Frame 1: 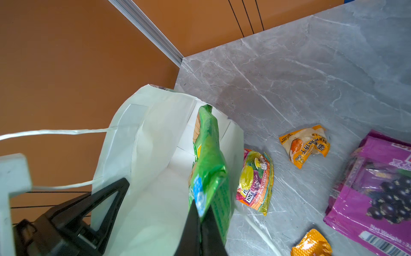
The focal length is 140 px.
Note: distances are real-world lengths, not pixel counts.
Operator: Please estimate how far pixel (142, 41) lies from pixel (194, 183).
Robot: Around 68.9cm.
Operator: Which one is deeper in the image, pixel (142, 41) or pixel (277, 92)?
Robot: Pixel (142, 41).
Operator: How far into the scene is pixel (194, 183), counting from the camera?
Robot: Around 7.7cm.
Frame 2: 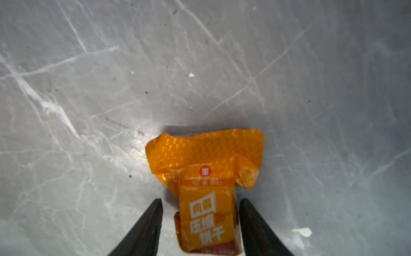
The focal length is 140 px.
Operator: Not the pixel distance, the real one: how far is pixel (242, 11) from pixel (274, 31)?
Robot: Around 2.0cm.
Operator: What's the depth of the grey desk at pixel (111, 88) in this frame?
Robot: Around 9.1cm.
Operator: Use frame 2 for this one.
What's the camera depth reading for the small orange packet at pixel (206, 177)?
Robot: Around 8.3cm.
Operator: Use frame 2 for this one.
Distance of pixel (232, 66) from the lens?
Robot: Around 8.4cm.
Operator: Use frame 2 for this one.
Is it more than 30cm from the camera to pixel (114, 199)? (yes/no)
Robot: No.
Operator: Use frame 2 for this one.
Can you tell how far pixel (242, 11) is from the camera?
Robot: Around 7.8cm.
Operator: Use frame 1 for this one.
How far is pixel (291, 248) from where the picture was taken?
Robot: Around 28.1cm.
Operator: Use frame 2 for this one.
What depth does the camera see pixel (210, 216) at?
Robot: Around 8.1cm.
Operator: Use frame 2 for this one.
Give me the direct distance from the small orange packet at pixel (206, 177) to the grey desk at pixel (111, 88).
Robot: Around 7.8cm.
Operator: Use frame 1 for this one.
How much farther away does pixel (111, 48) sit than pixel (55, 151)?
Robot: Around 10.3cm.
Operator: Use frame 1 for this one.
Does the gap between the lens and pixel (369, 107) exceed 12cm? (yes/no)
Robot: Yes.
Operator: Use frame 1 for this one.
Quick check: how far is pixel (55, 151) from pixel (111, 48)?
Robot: Around 36.2cm.
